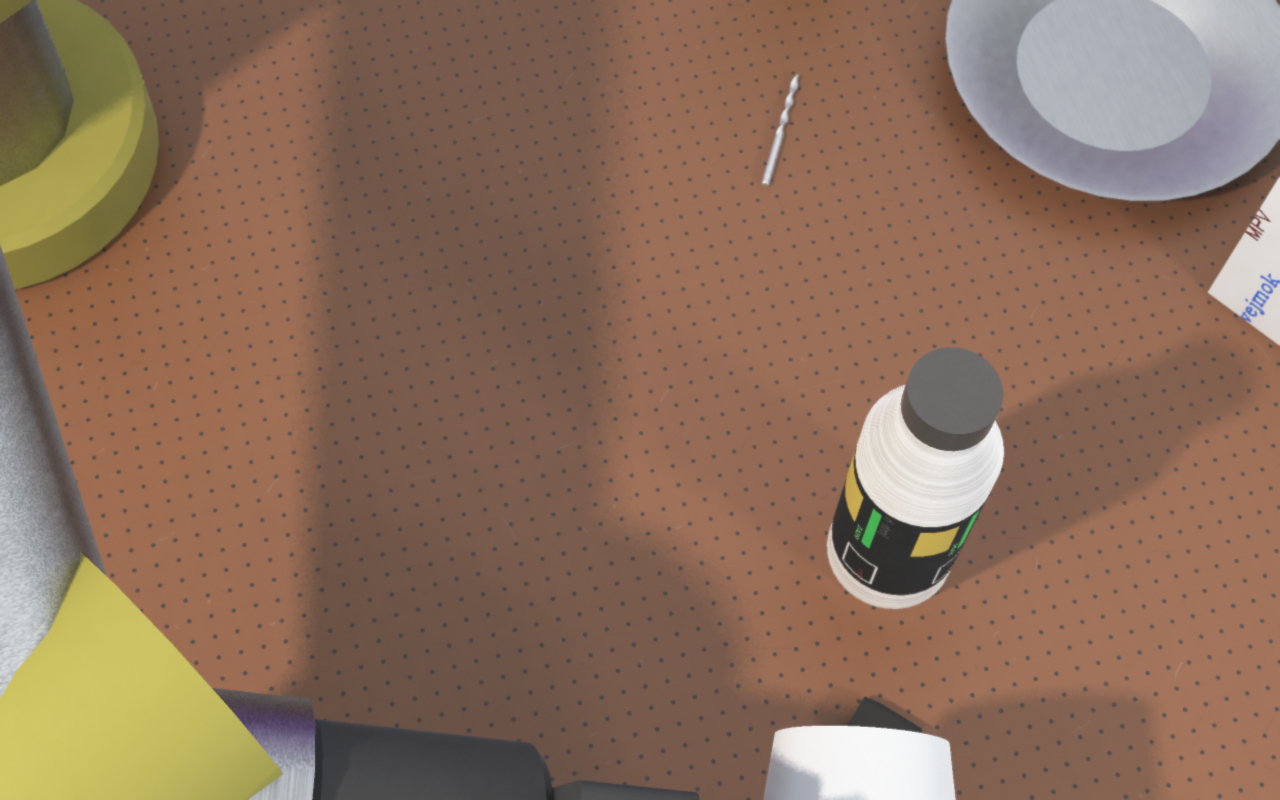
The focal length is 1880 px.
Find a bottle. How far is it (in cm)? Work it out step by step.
Location: (918, 480)
Edges: (854, 454), (985, 500)
Apparent size = sqrt((985 - 854)^2 + (500 - 454)^2) = 139 px
Actual size: about 4.5 cm
Depth = focal length * actual size / apparent size = 1880 * 4.5 / 139 = 60.9 cm
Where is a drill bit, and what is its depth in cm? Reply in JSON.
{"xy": [779, 135], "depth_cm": 78.1}
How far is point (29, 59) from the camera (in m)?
0.688
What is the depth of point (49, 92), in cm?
71.2
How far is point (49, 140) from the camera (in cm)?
72.6
